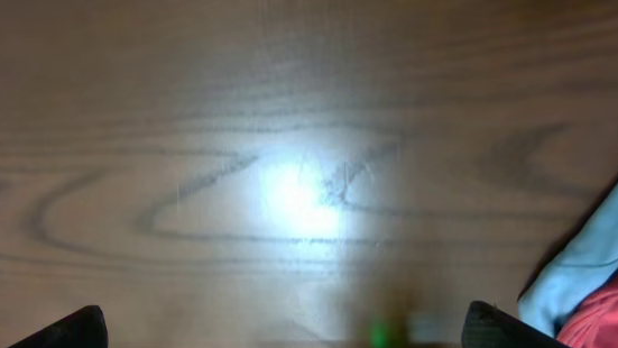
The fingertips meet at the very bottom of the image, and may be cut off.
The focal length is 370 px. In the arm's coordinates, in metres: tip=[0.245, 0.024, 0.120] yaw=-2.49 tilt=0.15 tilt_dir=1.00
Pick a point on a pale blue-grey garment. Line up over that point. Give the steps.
Pale blue-grey garment: at (605, 247)
Going straight down, the gripper lands at: (316, 155)
Error right in the image ≈ 0.159 m
Error up in the image ≈ -0.037 m
Image right, in the arm's axes = (cos(yaw), sin(yaw)) = (cos(-2.49), sin(-2.49)) = (-0.795, -0.606)
Image up, in the arm's axes = (-sin(yaw), cos(yaw)) = (0.606, -0.795)
Move = error right × image right + error up × image up = 0.159 × (-0.795, -0.606) + (-0.037) × (0.606, -0.795) = (-0.149, -0.067) m
New position = tip + move = (0.245, 0.024) + (-0.149, -0.067) = (0.096, -0.043) m
Length of the move = √((-0.149)² + (-0.067)²) = 0.163 m
Lined up before moving (within 0.02 m)? 0.163 ≥ 0.02, so no
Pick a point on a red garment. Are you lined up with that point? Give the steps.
Red garment: at (602, 331)
Going straight down, the gripper lands at: (316, 155)
Error right in the image ≈ 0.184 m
Error up in the image ≈ -0.100 m
Image right, in the arm's axes = (cos(yaw), sin(yaw)) = (cos(-2.49), sin(-2.49)) = (-0.795, -0.606)
Image up, in the arm's axes = (-sin(yaw), cos(yaw)) = (0.606, -0.795)
Move = error right × image right + error up × image up = 0.184 × (-0.795, -0.606) + (-0.100) × (0.606, -0.795) = (-0.207, -0.032) m
New position = tip + move = (0.245, 0.024) + (-0.207, -0.032) = (0.038, -0.008) m
Length of the move = √((-0.207)² + (-0.032)²) = 0.209 m
Lined up (within 0.02 m)? 0.209 ≥ 0.02, so no
